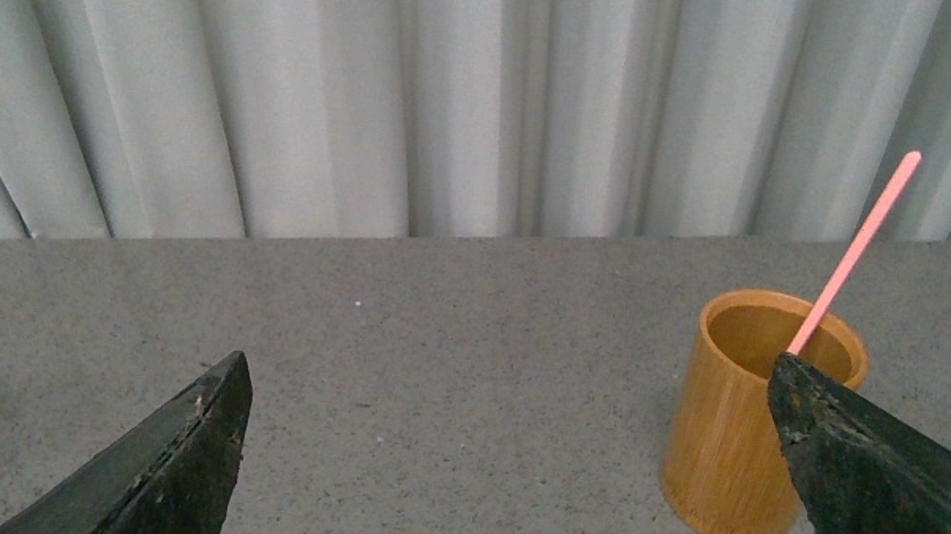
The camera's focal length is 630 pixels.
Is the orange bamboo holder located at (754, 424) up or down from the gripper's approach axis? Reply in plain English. In the tool frame, the vertical direction toward the orange bamboo holder located at (754, 424) is down.
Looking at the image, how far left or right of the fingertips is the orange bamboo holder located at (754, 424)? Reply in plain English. The TCP must translate sideways to align with the orange bamboo holder located at (754, 424), by 0.147 meters right.
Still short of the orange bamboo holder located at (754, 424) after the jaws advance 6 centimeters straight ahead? yes
